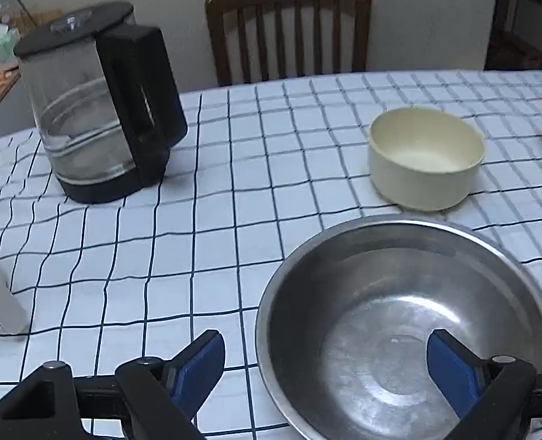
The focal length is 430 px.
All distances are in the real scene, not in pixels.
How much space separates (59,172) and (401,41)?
1.112m

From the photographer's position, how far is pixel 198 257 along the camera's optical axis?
14.31 inches

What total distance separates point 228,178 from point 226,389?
0.226m

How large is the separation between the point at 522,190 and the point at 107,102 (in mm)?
422

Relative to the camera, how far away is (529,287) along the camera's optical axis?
246mm

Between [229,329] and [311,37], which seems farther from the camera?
[311,37]

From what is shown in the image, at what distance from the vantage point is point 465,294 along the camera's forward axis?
28.8 cm

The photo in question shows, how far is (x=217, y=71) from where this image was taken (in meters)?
1.125

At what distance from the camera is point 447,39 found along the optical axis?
119.6cm

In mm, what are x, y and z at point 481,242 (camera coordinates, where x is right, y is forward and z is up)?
(149, 278, -16)

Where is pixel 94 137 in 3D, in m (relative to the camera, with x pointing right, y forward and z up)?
(-0.175, 0.390, 0.081)

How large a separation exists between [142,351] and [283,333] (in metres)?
0.117

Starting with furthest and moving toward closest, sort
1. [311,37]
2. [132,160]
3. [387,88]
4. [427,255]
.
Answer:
[311,37], [387,88], [132,160], [427,255]

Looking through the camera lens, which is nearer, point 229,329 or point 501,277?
point 501,277

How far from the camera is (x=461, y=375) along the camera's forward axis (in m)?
0.101

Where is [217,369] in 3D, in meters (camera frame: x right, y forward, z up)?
(-0.018, 0.131, -0.048)

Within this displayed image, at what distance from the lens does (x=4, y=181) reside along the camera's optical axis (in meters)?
0.484

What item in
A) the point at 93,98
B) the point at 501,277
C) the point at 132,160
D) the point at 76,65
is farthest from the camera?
the point at 132,160

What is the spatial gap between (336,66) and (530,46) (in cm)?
213.6

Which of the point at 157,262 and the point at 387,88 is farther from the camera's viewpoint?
the point at 387,88

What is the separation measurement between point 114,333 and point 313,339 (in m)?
0.156

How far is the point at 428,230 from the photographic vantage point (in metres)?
0.296

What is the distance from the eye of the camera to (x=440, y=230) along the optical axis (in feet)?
0.961
